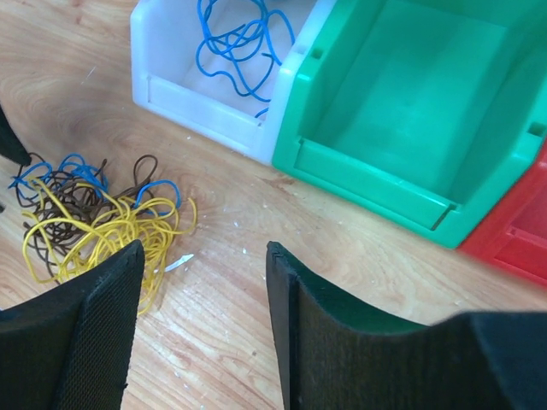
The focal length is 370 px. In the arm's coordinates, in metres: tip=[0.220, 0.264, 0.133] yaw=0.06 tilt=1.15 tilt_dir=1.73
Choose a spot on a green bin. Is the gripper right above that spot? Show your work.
Green bin: pixel (433, 79)
Spot straight below the gripper: (250, 274)
Gap right in the picture: about 0.136 m
Gap up in the picture: about 0.135 m
Picture right, in the arm's axes = (cos(yaw), sin(yaw)) = (cos(0.06), sin(0.06)) = (0.998, 0.060)
Picture up, in the arm's axes = (-sin(yaw), cos(yaw)) = (-0.060, 0.998)
Move = gap right * picture right + gap up * picture up = 0.136 * (0.998, 0.060) + 0.135 * (-0.060, 0.998) = (0.128, 0.143) m
Goal = tip + move = (0.220, 0.264) + (0.128, 0.143) = (0.348, 0.407) m
Length of the move = sqrt(0.128^2 + 0.143^2) = 0.192 m
Lined up (within 0.02 m)? 0.192 >= 0.02, so no
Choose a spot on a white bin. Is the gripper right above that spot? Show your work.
White bin: pixel (195, 98)
Spot straight below the gripper: (250, 274)
Gap right in the picture: about -0.029 m
Gap up in the picture: about 0.117 m
Picture right, in the arm's axes = (cos(yaw), sin(yaw)) = (cos(0.06), sin(0.06)) = (0.998, 0.060)
Picture up, in the arm's axes = (-sin(yaw), cos(yaw)) = (-0.060, 0.998)
Move = gap right * picture right + gap up * picture up = -0.029 * (0.998, 0.060) + 0.117 * (-0.060, 0.998) = (-0.036, 0.115) m
Goal = tip + move = (0.220, 0.264) + (-0.036, 0.115) = (0.184, 0.379) m
Length of the move = sqrt((-0.036)^2 + 0.115^2) = 0.121 m
Lined up (within 0.02 m)? 0.121 >= 0.02, so no
